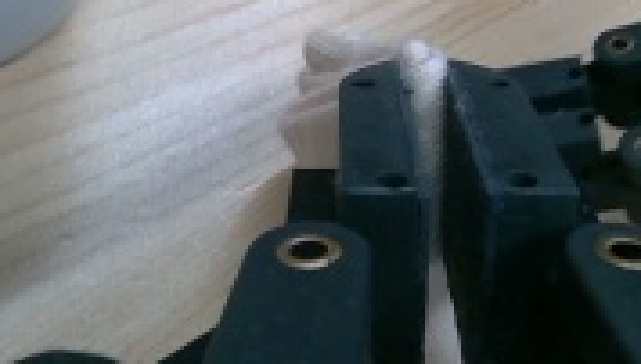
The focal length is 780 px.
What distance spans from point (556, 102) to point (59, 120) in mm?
99

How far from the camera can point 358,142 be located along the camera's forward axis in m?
0.085

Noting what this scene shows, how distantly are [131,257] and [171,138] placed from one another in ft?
0.092

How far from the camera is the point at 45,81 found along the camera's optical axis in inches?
6.46

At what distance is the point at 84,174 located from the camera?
158 millimetres

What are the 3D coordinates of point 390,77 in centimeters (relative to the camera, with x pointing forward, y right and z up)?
(10.0, 0.9, 1.4)

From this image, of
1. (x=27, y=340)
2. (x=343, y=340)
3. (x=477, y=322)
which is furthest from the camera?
(x=27, y=340)

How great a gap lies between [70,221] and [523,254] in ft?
0.335

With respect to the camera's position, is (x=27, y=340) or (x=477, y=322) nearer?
(x=477, y=322)

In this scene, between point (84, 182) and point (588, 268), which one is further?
point (84, 182)

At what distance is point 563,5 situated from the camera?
0.768 feet

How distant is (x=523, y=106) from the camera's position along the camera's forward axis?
0.296ft

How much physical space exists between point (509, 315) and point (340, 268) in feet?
0.066

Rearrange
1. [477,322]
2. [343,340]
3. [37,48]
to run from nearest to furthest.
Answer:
[343,340] → [477,322] → [37,48]

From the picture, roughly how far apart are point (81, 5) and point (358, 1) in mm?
71

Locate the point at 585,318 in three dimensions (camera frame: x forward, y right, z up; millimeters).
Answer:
(66, 22, -11)

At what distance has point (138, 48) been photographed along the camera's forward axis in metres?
0.175

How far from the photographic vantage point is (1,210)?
0.149m

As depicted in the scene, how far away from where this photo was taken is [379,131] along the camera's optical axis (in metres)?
0.087

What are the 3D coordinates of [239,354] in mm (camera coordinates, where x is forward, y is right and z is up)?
(60, -6, -13)

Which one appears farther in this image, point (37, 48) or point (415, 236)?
point (37, 48)

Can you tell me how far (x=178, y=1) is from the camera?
0.185 m
